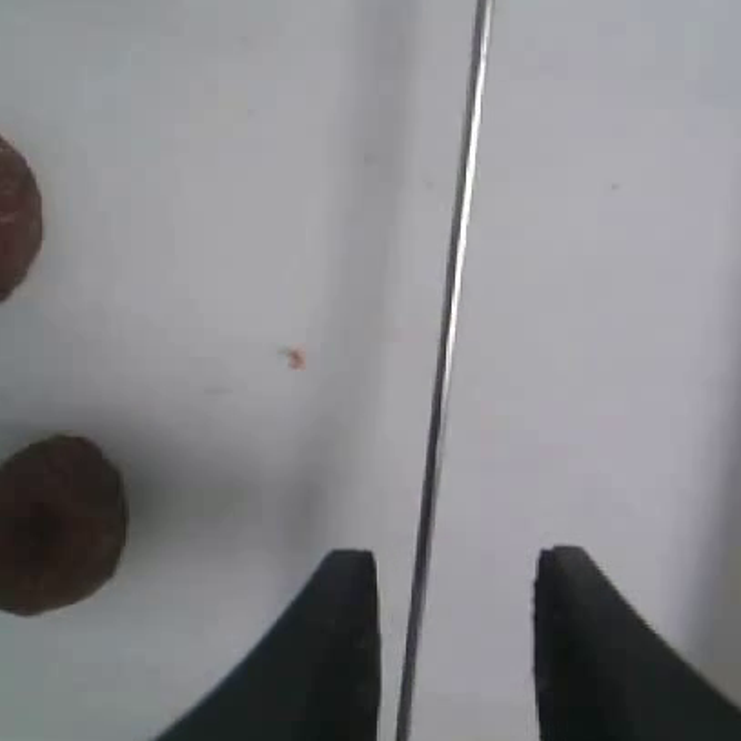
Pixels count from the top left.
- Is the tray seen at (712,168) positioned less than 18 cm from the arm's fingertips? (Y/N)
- Y
